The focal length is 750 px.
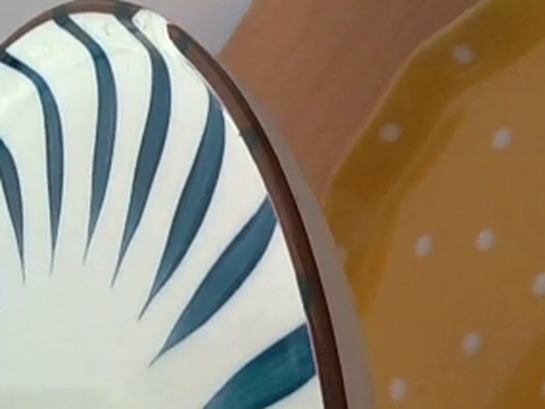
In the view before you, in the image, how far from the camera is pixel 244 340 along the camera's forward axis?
12.1 cm

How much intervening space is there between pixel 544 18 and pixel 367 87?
149 mm

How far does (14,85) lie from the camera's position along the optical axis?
175 mm

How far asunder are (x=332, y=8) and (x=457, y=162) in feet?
0.626

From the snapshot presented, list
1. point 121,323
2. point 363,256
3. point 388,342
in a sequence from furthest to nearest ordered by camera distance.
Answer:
point 363,256
point 388,342
point 121,323

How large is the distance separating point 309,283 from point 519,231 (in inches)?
4.94

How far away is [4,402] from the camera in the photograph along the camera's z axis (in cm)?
17.8

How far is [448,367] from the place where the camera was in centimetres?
21.1

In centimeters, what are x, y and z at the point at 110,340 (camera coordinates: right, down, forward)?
(-3.2, 2.7, 15.3)

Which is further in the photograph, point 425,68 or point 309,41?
point 309,41

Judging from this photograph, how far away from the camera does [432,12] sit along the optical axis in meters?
0.324

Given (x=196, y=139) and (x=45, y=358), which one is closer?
(x=196, y=139)

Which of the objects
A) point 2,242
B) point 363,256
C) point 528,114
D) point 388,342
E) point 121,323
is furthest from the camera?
point 363,256

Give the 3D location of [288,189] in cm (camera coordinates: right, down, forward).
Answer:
(0.2, -0.2, 10.3)

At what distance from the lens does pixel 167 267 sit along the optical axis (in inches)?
5.50

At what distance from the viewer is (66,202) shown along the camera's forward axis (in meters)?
0.167

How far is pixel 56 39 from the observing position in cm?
16.2

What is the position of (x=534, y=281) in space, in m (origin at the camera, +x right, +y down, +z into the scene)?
(0.069, 0.020, 0.192)

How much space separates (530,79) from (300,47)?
22.3 cm

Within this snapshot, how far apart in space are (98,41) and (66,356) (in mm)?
66

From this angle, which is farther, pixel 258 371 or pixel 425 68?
pixel 425 68

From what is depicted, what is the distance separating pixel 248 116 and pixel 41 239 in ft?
0.259

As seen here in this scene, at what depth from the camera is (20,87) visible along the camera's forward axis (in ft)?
0.572
